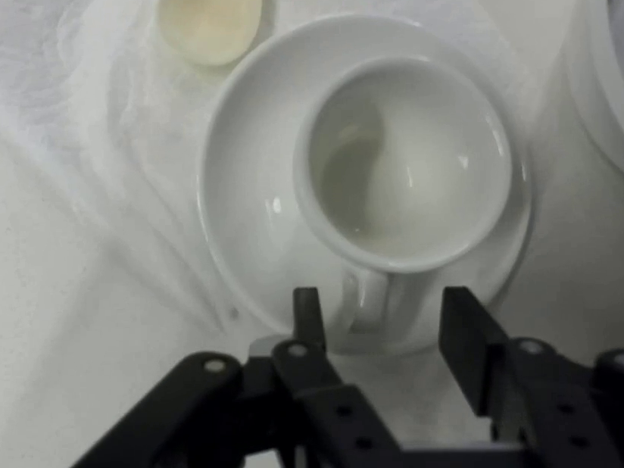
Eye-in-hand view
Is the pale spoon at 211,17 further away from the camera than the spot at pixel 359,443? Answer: Yes
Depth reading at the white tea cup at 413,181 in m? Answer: I'd say 0.206 metres.
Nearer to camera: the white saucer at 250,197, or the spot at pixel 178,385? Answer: I'd say the spot at pixel 178,385.
